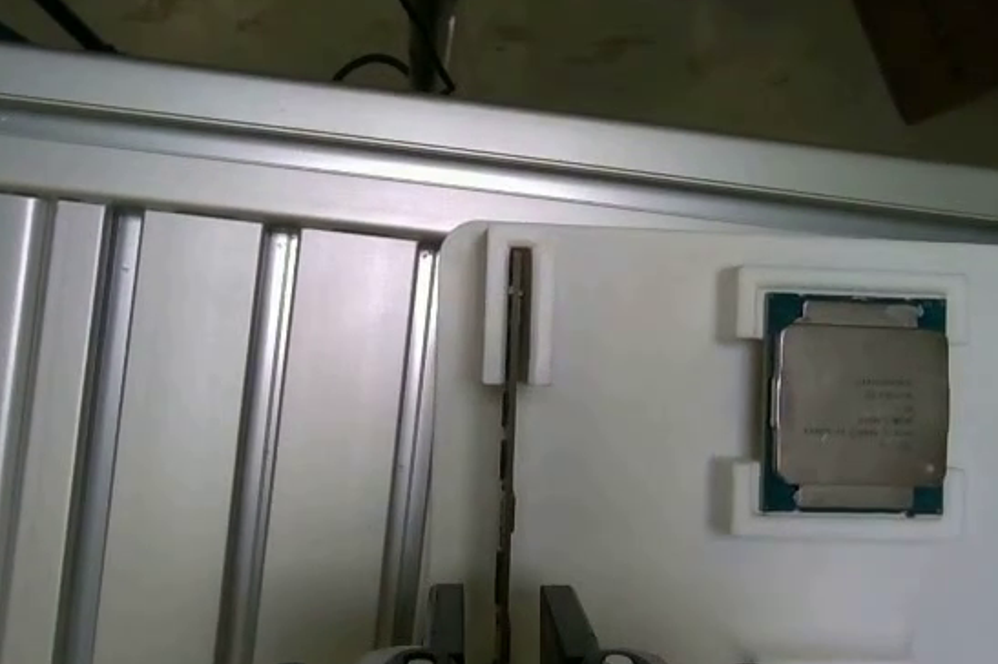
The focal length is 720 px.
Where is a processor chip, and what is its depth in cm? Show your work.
Position in the image: (860, 394)
Opposite edges: (853, 512), (859, 300)
Apparent size = √((859 − 853)² + (512 − 300)²) = 212 px
Physical size ≈ 5.1 cm
Depth = focal length × physical size / apparent size = 720 × 5.1 / 212 = 17.3 cm
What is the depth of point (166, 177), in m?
0.181
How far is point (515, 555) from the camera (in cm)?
17.6
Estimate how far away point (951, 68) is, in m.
0.993
